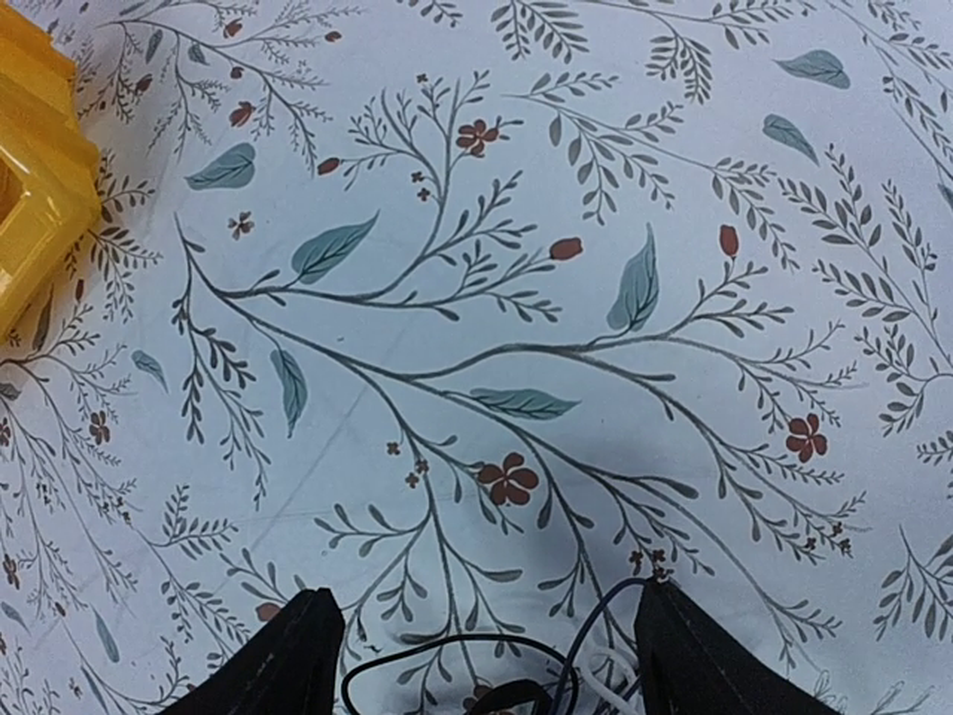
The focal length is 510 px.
Query: Determine the left-right offset of the yellow bin at pixel (67, 178) from the fingertips.
A. left by 163 mm
B. right by 163 mm
Result: A
Query: Tell me the distance between the camera and the yellow bin at pixel (67, 178).
A. 146 mm
B. 78 mm
Result: A
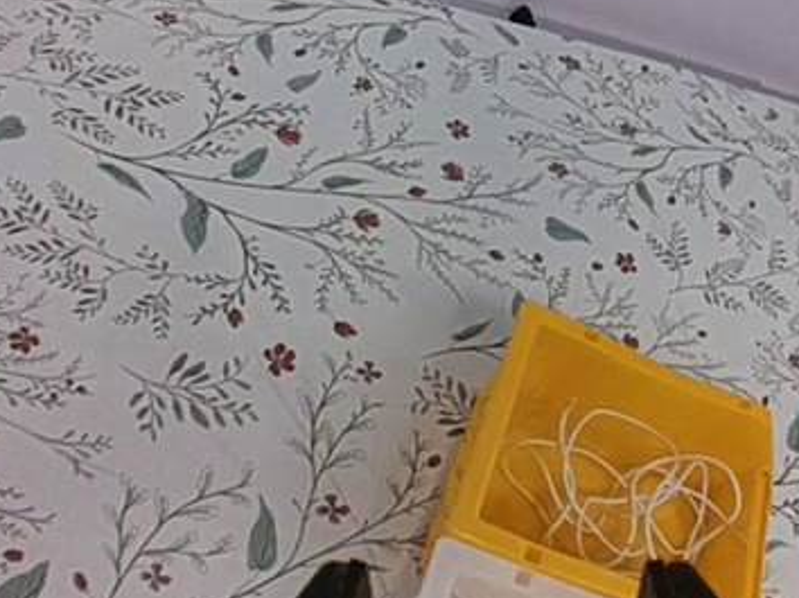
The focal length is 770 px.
Query: Determine the left-right offset of the yellow bin at pixel (560, 364) from the fingertips.
A. right by 24 mm
B. left by 24 mm
Result: A
Query: Tell me the distance between the camera and the yellow bin at pixel (560, 364).
A. 685 mm
B. 351 mm
C. 2618 mm
D. 1339 mm
Result: B
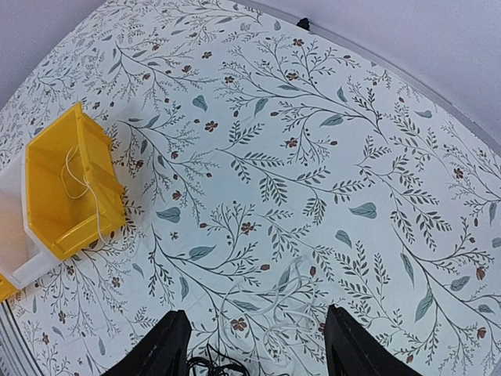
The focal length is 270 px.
Query: Determine the left-right offset of the yellow bin at pixel (61, 221) from the fingertips.
A. left by 267 mm
B. right by 267 mm
Result: A
Query: Tell me the distance between the camera and the yellow bin at pixel (61, 221).
A. 574 mm
B. 307 mm
C. 1076 mm
D. 164 mm
Result: B
